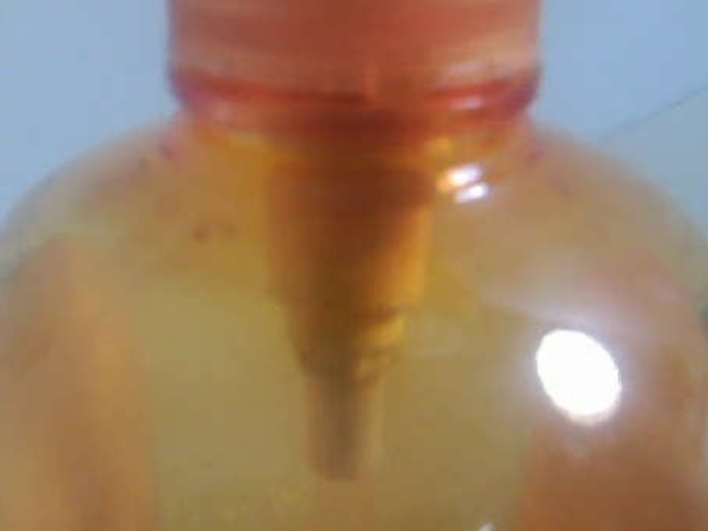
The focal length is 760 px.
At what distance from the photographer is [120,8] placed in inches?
14.41

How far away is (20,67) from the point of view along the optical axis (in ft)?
1.23

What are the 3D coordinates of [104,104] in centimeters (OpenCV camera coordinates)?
(-12.8, -8.3, 38.8)

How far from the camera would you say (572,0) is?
394 millimetres

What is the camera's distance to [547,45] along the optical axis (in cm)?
40.5

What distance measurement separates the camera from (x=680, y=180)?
38.2 cm

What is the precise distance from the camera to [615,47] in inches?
16.17

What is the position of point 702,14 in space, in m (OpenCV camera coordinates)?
(0.184, -0.133, 0.408)

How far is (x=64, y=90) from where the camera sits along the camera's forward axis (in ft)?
1.25

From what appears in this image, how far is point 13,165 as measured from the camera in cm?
39.7

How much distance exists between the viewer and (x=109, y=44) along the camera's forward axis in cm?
37.4
